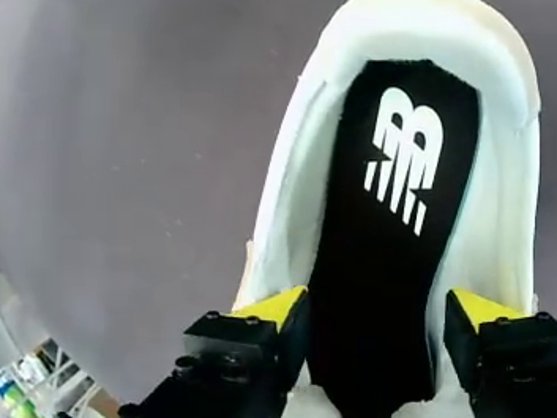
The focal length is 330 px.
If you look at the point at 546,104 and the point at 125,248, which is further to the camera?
the point at 125,248

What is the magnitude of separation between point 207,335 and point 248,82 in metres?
0.151

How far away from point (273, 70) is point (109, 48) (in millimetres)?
158

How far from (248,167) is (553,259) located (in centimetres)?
19.5

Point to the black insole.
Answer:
(396, 209)

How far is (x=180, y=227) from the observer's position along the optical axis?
0.781ft

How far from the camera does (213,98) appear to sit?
0.200m

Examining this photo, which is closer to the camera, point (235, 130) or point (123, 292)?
point (235, 130)

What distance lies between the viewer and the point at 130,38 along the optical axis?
0.713 feet

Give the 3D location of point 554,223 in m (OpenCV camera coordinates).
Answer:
(0.154, 0.013, 0.141)

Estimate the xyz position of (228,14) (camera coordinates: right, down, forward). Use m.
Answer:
(-0.039, -0.117, 0.182)

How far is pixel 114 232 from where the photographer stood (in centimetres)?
27.4

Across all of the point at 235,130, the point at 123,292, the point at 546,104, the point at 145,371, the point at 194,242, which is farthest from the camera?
the point at 145,371

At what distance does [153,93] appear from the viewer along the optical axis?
0.218 m

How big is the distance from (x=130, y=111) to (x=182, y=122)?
56mm

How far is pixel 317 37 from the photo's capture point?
16.6 centimetres

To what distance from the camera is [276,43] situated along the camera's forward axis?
0.576 feet

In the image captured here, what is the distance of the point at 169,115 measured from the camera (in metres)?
0.217
